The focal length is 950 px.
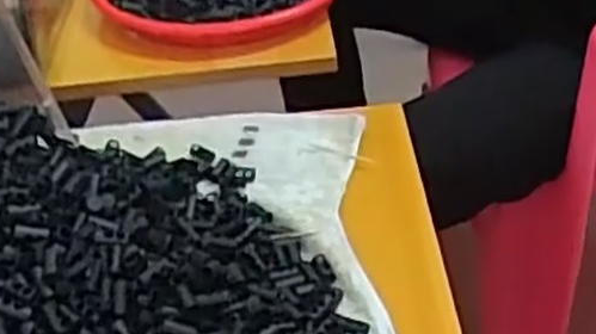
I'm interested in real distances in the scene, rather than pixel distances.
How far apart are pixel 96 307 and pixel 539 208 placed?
54.8 cm

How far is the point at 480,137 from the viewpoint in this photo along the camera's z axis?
0.942 m

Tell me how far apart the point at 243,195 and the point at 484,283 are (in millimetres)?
427

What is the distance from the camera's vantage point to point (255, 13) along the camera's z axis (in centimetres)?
80.8

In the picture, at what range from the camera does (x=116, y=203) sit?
576 millimetres

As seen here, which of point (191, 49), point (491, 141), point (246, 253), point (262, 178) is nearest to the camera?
point (246, 253)

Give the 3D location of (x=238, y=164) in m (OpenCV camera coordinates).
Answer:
(-0.041, -0.002, 0.674)

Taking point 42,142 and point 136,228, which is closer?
point 136,228

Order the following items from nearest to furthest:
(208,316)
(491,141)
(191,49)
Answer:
(208,316) < (191,49) < (491,141)

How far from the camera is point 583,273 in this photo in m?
1.004

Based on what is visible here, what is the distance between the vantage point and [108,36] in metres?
0.827

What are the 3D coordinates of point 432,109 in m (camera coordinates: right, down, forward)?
(0.134, -0.057, 0.936)

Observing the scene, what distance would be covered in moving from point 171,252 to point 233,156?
150 mm

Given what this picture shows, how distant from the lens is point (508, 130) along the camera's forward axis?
3.092ft

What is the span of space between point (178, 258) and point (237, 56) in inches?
11.60

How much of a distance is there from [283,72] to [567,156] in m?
0.299

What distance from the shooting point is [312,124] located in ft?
2.295

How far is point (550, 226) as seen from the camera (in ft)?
3.127

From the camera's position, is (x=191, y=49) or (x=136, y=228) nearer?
(x=136, y=228)

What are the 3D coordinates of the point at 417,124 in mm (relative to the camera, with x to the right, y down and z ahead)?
(118, -42, 936)

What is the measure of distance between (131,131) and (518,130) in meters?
0.412

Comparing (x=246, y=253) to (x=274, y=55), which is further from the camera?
(x=274, y=55)

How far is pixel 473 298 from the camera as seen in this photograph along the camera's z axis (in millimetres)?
989
